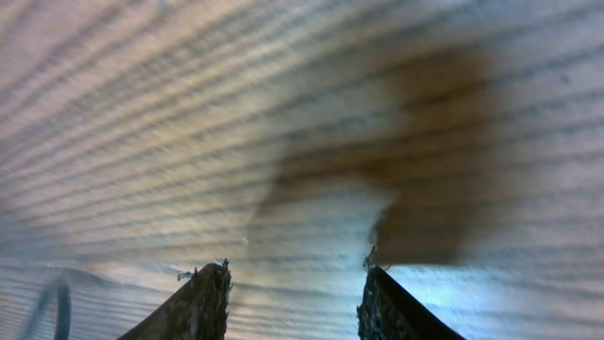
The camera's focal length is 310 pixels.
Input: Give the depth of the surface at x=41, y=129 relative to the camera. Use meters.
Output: 0.14 meters
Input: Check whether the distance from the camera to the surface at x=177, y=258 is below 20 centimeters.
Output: yes
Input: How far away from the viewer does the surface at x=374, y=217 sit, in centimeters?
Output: 10 centimeters
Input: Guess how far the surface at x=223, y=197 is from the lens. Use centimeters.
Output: 12 centimeters
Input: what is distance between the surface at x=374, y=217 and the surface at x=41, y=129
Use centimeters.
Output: 15 centimeters
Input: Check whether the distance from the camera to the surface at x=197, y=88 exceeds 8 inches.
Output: no
